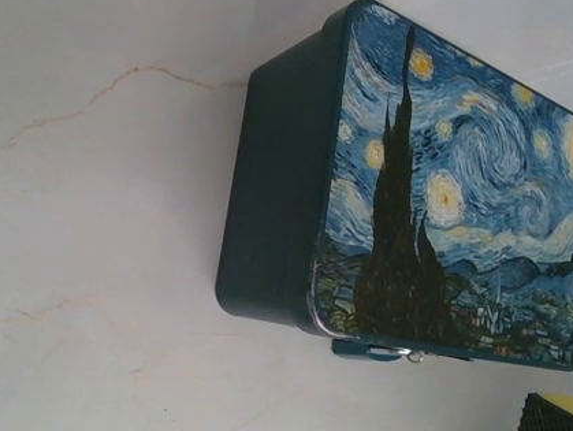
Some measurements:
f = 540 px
**Tell me the distance from the camera to point (8, 244). Use mm. No need to be exact.**
195 millimeters.

**What depth would a depth sensor at the camera report for point (367, 363) (mm)? No need to be exact.**
292 millimeters.

**How far away from the viewer does point (561, 412) sit (mm)? No need to be exact.**
85 millimeters.

**Depth to point (281, 236), please. Use mm. No need to be exact.**
205 millimeters.

**Work out how far point (233, 393) is from point (561, 412). Use mm. No need to be exact.**
180 millimeters.

**Let me know the depth of point (408, 337). Use mm. No need to be exact.**
206 millimeters.

